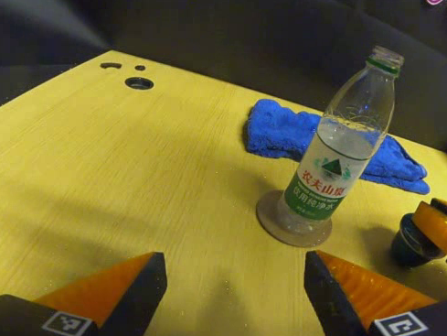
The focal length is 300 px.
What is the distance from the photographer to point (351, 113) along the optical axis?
8.77 inches

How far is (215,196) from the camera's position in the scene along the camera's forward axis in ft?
1.107

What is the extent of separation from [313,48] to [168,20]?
0.971 ft

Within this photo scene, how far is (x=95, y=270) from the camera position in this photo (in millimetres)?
219

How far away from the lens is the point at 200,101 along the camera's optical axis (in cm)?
51.2

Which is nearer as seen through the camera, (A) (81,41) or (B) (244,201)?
(B) (244,201)

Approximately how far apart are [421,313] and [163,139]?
0.368 meters

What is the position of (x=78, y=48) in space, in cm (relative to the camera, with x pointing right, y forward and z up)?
(-32.9, 54.5, 29.1)

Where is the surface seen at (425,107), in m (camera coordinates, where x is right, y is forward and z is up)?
(0.468, 0.545, 0.139)

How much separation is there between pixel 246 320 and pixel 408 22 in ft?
1.950

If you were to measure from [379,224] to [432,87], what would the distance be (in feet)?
1.314

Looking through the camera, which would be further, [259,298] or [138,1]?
[138,1]

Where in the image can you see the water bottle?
[342,156]

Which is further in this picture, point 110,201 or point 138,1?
point 138,1

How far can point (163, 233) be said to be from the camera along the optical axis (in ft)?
0.905

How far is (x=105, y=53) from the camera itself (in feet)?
1.904

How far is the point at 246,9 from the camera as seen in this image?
1.507 feet

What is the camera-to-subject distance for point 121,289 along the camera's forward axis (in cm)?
11.2
